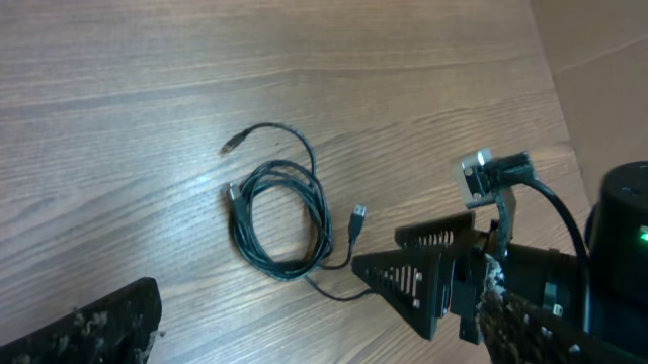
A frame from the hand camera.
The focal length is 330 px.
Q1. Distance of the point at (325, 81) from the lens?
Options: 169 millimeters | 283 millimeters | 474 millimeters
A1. 474 millimeters

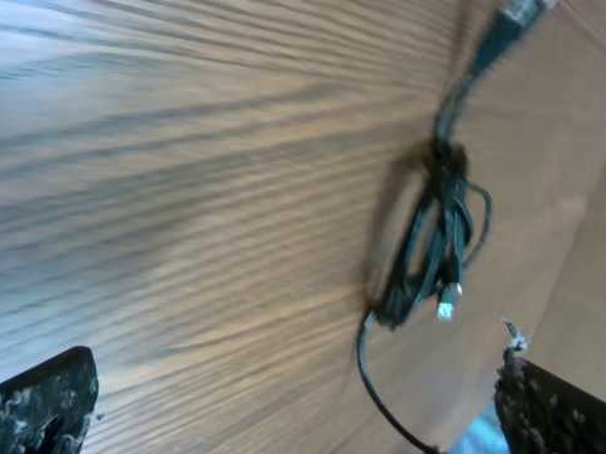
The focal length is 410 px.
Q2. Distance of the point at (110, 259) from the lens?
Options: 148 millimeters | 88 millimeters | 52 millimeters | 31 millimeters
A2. 148 millimeters

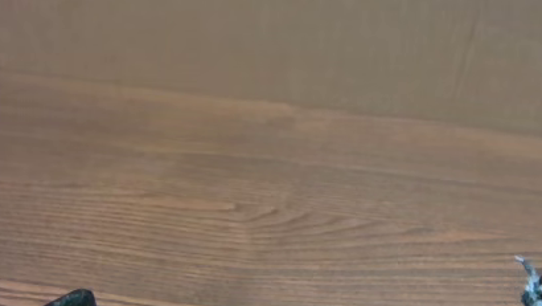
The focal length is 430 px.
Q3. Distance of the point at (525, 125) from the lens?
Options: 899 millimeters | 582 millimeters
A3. 582 millimeters

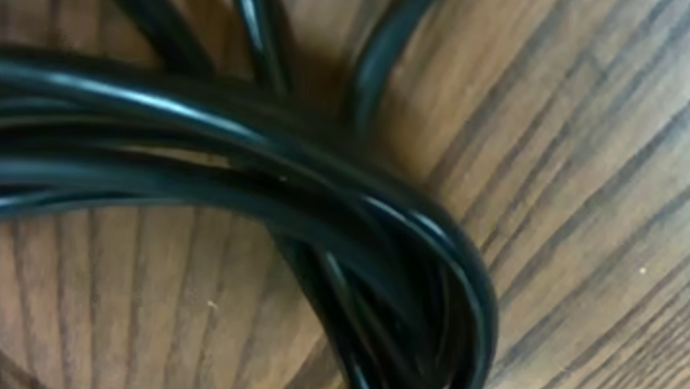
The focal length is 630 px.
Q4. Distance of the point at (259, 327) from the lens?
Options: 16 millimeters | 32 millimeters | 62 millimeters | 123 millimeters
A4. 123 millimeters

